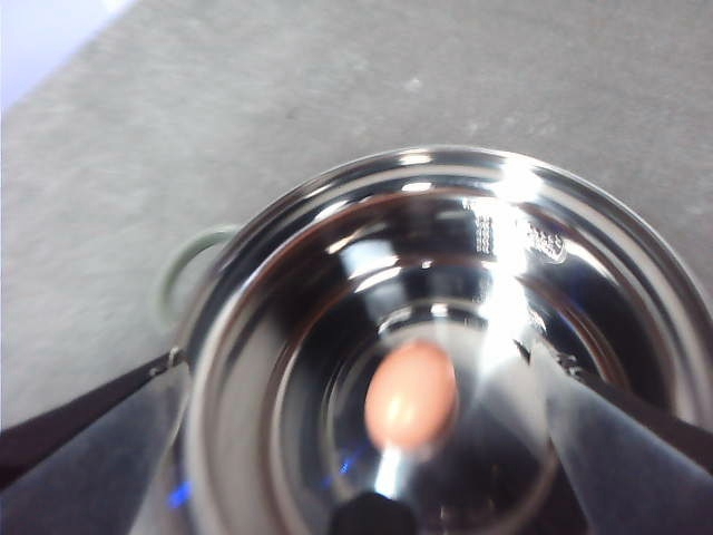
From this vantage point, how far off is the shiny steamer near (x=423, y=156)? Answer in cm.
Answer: Close to 24.6 cm.
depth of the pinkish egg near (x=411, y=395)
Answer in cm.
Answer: Its depth is about 24.9 cm.
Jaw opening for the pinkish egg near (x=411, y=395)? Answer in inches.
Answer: Looks like 1.8 in.
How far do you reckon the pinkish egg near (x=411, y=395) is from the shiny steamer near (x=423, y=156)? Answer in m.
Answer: 0.118 m
